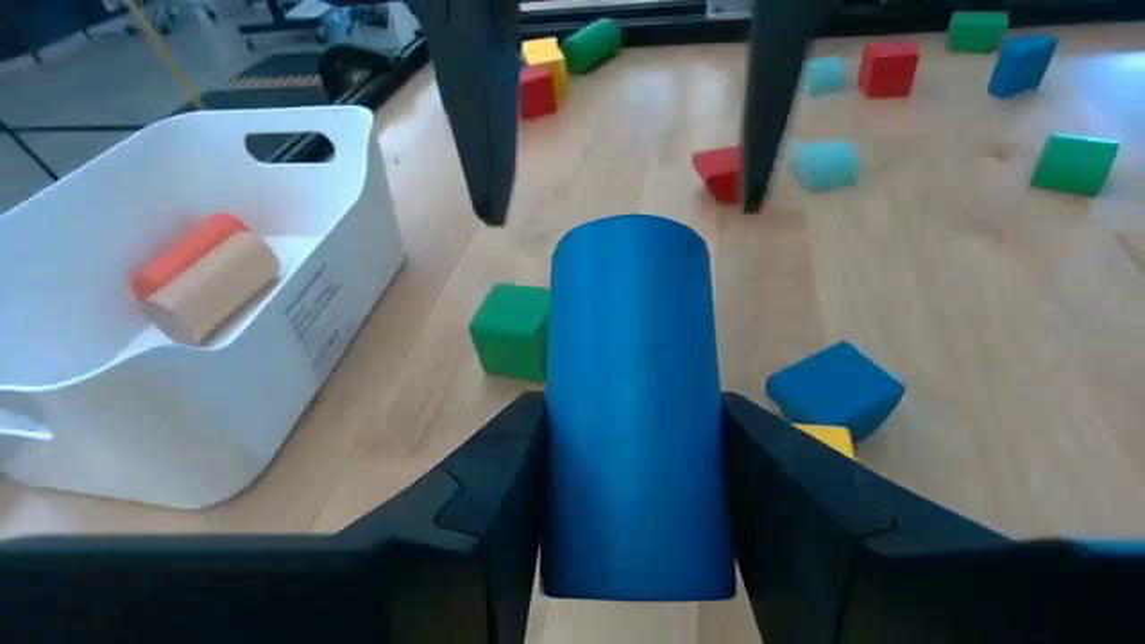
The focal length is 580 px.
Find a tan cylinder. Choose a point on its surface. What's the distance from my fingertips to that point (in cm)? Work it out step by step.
Where the fingertips would meet: pixel (630, 429), depth ≈ 11.0 cm
Tan cylinder: pixel (224, 279), depth ≈ 29.3 cm
Ahead = object depth - fingertip depth = 29.3 - 11.0 = 18.3 cm
Right of the fingertips ≈ -19.0 cm
Down from the fingertips ≈ -4.3 cm
Distance = √(ahead² + right² + down²) = √(18.3² + (-19.0)² + (-4.3)²) = 26.7 cm
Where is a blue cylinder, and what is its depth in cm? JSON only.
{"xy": [637, 542], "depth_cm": 8.0}
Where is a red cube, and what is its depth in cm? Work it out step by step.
Location: (888, 65)
Edge pixels: (889, 43), (889, 97)
Size in pixels = 97 - 43 = 54 px
True size ≈ 3.6 cm
Distance from the camera = focal length · true size / size in pixels = 580 · 3.6 / 54 = 38.7 cm
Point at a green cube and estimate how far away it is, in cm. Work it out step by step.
Location: (510, 319)
Edge pixels: (505, 374), (511, 285)
Size in pixels = √((511 - 505)² + (374 - 285)²) = 89 px
True size ≈ 3.9 cm
Distance from the camera = focal length · true size / size in pixels = 580 · 3.9 / 89 = 25.4 cm
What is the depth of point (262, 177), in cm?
33.4
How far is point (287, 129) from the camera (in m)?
0.314
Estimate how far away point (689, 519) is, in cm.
8.2
